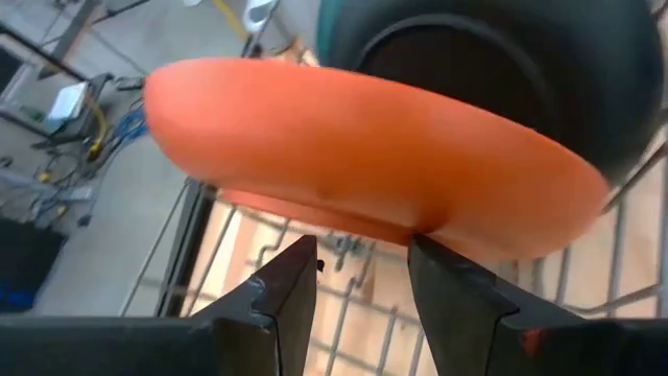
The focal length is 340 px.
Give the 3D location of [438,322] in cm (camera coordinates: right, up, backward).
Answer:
(2.5, -3.2, -8.4)

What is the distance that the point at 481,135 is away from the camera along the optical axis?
0.239 feet

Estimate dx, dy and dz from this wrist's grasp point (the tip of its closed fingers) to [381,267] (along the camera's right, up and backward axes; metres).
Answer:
(0.031, -0.051, -0.202)

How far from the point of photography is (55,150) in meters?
2.419

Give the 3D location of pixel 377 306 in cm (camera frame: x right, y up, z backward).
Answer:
(3.5, -10.1, -29.7)

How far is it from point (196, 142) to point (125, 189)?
7.213ft

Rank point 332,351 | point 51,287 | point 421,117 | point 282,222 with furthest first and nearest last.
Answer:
point 51,287
point 282,222
point 332,351
point 421,117

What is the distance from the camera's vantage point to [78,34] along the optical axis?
321.1 cm

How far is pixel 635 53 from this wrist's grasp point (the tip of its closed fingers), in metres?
0.158

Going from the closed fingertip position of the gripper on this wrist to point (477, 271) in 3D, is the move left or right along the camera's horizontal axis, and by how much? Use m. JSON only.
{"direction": "right", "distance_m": 0.022}

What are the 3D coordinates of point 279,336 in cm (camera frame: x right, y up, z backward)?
(-1.0, -2.4, -5.6)

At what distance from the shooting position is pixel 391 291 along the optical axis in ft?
0.980

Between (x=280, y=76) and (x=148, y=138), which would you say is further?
(x=148, y=138)

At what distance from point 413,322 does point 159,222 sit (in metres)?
1.703

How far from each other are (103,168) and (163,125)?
2498 millimetres

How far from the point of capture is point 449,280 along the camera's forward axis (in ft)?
0.256

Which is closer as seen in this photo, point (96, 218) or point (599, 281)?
point (599, 281)

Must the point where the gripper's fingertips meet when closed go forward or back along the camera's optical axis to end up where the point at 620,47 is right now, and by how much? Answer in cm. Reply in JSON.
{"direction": "forward", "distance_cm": 4.4}

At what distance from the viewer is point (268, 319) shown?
5.6 cm

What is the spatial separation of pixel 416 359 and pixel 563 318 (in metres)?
0.238

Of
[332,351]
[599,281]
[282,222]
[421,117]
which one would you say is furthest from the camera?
[282,222]

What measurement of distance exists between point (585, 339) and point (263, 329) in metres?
0.042

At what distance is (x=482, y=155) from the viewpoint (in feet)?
0.244

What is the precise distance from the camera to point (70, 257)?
190.0cm

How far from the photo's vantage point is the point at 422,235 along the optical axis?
0.103 m

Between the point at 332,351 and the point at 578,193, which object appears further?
the point at 332,351

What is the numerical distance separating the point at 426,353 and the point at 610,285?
0.458 ft
